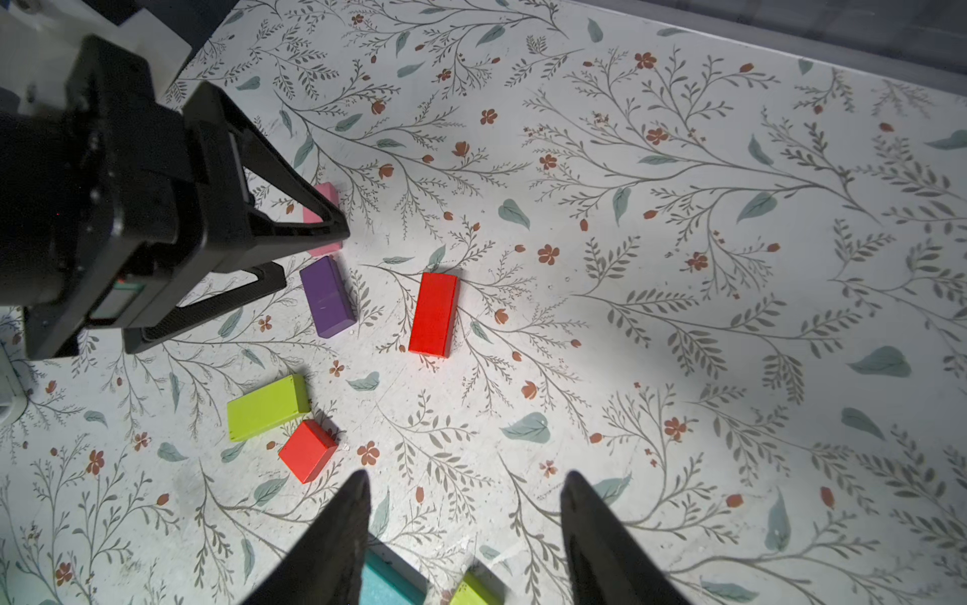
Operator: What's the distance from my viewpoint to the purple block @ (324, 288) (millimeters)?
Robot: 285 mm
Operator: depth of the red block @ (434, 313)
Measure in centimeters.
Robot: 26.2 cm
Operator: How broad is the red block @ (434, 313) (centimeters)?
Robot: 3.1 cm
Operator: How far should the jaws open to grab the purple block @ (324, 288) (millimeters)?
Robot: 33 mm
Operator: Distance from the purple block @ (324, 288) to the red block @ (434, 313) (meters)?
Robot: 0.100 m
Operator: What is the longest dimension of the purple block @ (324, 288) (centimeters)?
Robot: 6.2 cm
